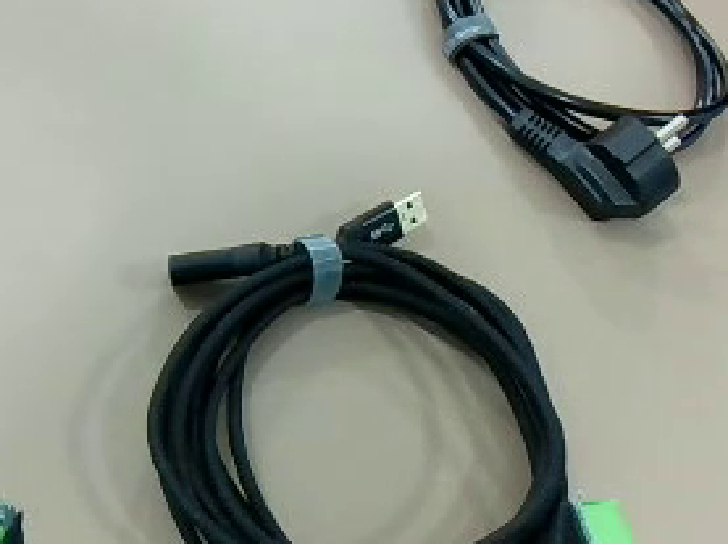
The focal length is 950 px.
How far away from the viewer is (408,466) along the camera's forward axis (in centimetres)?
30.3

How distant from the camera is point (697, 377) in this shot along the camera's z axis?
1.161 feet

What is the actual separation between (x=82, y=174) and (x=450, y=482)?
0.546ft

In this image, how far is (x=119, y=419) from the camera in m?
0.285

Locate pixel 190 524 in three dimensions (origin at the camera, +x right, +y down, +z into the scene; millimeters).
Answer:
(-49, 73, 266)

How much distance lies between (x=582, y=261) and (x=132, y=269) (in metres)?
0.171

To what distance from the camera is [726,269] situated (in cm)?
38.6

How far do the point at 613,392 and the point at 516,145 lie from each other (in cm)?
11.2

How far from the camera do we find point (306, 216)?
1.126 feet

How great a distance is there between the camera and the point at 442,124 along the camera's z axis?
0.385m

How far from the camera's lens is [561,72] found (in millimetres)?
421

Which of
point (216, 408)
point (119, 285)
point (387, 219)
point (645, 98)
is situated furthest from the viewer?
point (645, 98)

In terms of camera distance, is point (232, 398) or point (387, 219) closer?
point (232, 398)

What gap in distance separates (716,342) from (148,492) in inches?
8.97

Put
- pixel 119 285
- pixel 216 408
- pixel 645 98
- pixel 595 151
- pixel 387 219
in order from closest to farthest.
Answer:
pixel 216 408 < pixel 119 285 < pixel 387 219 < pixel 595 151 < pixel 645 98

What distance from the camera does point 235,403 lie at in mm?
288

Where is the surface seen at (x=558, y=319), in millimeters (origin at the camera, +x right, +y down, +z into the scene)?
(72, 17, 349)

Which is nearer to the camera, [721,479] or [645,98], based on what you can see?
[721,479]

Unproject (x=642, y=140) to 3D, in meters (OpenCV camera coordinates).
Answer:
(0.110, -0.051, 0.361)

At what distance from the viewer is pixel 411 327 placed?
0.331 m

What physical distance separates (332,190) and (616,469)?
14.4cm

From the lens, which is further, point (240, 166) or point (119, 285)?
point (240, 166)

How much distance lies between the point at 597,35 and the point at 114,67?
0.754 ft
